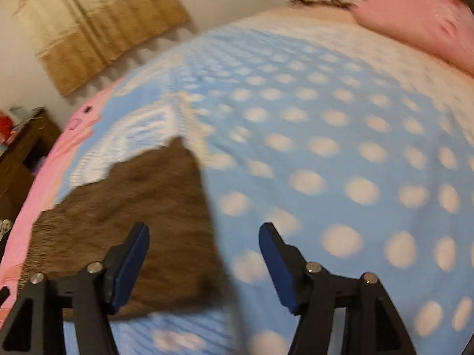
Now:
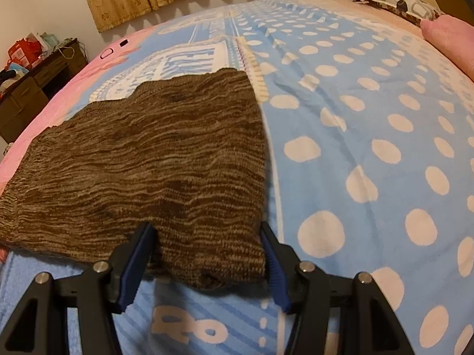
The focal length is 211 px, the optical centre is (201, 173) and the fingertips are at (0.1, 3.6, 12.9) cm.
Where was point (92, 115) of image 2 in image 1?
[79, 200]
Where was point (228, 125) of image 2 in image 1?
[179, 200]
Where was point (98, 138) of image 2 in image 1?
[89, 222]
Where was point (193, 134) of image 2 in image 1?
[156, 212]
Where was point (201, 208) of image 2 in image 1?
[170, 266]
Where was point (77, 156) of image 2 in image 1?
[77, 239]
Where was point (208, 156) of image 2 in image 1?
[167, 229]
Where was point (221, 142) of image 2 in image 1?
[175, 216]
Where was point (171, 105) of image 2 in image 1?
[136, 186]
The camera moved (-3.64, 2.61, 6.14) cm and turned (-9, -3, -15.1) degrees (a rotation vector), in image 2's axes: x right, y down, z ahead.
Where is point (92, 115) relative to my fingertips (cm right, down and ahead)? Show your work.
Same point in image 1: (79, 200)
Lens distortion: too large to triangulate
Depth by eye ≈ 26.9 cm
Right of the camera ≈ -15.7 cm
Down from the camera ≈ -8.4 cm
From the fingertips = (right, down, depth) - fingertips = (-15.7, -8.4, 26.9) - (0.1, 3.6, 12.9) = (-15.8, -12.0, 14.0) cm
Between the fingers? no
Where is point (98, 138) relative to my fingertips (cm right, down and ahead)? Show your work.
Same point in image 1: (89, 222)
Lens distortion: too large to triangulate
Depth by eye ≈ 22.0 cm
Right of the camera ≈ -11.9 cm
Down from the camera ≈ -4.0 cm
From the fingertips = (right, down, depth) - fingertips = (-11.9, -4.0, 22.0) - (0.1, 3.6, 12.9) = (-12.0, -7.6, 9.1) cm
Between the fingers? no
